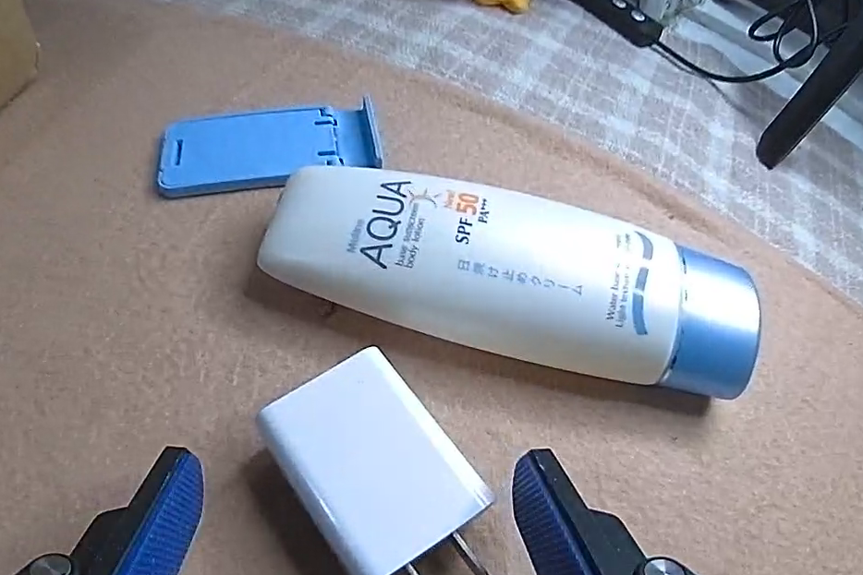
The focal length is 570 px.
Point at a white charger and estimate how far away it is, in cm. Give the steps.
Pixel: (386, 485)
Edge pixels: (324, 536), (459, 449)
Span in the image = √((459 - 324)² + (536 - 449)²) = 161 px
Actual span ≈ 3.4 cm
Depth = focal length × actual span / span in the image = 570 × 3.4 / 161 = 12.0 cm
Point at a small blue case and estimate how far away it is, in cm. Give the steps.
Pixel: (222, 152)
Edge pixels: (159, 161), (378, 134)
Span in the image = √((378 - 159)² + (161 - 134)²) = 221 px
Actual span ≈ 7.8 cm
Depth = focal length × actual span / span in the image = 570 × 7.8 / 221 = 20.1 cm
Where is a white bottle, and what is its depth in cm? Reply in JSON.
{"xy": [493, 269], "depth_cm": 14.0}
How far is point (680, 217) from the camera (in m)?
0.186
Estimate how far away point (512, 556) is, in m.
0.128
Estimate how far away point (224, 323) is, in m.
0.161
